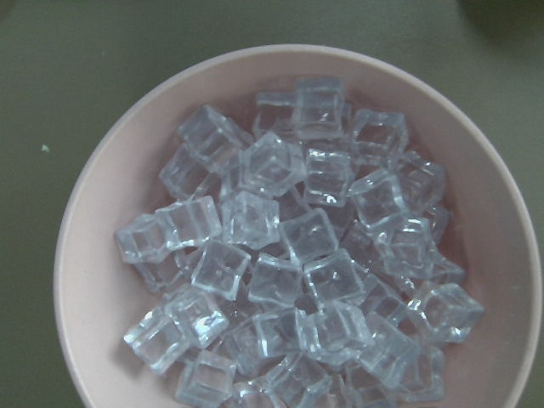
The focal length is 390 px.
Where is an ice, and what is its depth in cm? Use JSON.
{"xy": [189, 223], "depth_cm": 19.5}
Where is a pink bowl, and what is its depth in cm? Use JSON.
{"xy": [100, 297], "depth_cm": 18.9}
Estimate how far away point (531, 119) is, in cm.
24.8
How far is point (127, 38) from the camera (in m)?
0.275
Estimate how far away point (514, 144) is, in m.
0.248
